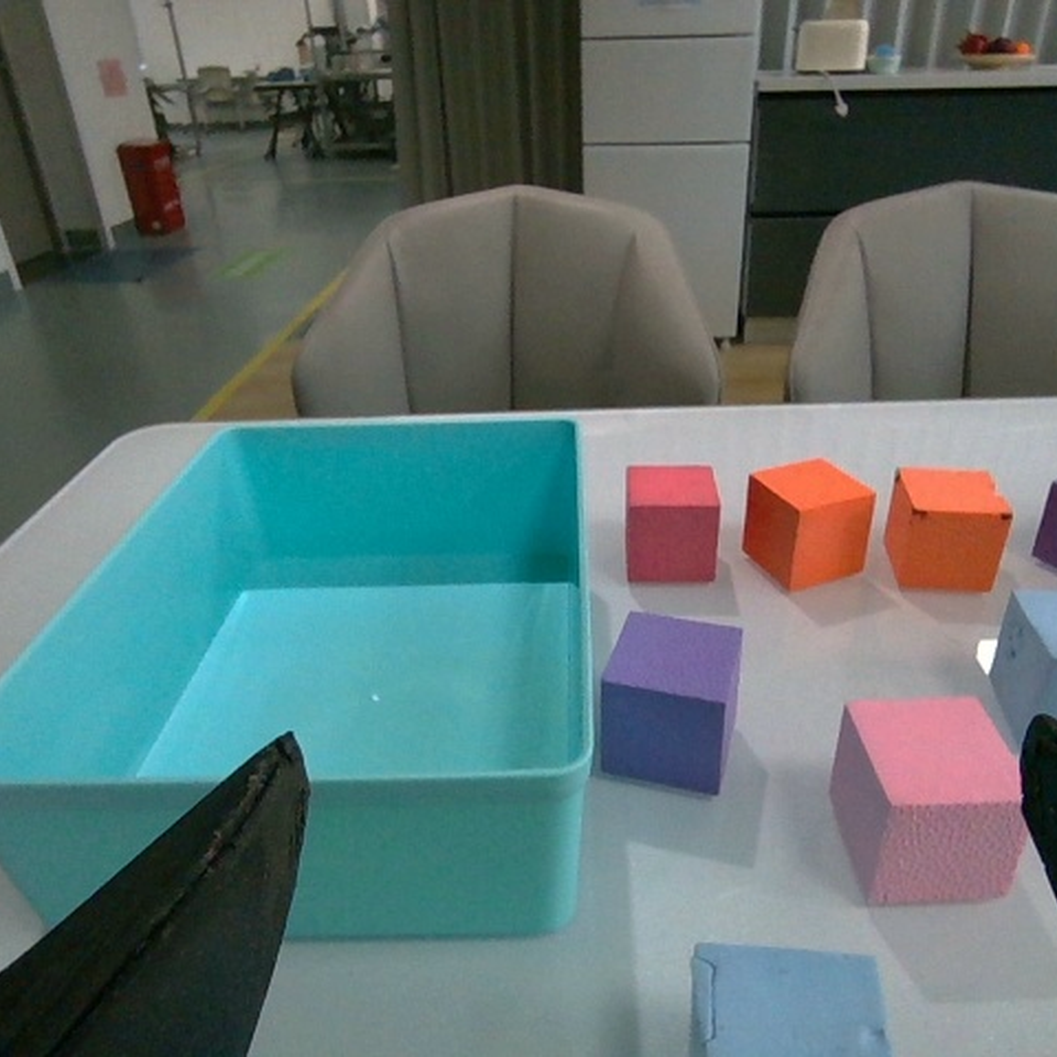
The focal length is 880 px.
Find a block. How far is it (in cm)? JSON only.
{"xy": [923, 787], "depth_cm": 34.1}
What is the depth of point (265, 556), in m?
0.611
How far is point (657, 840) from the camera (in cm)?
40.4
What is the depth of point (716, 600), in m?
0.568
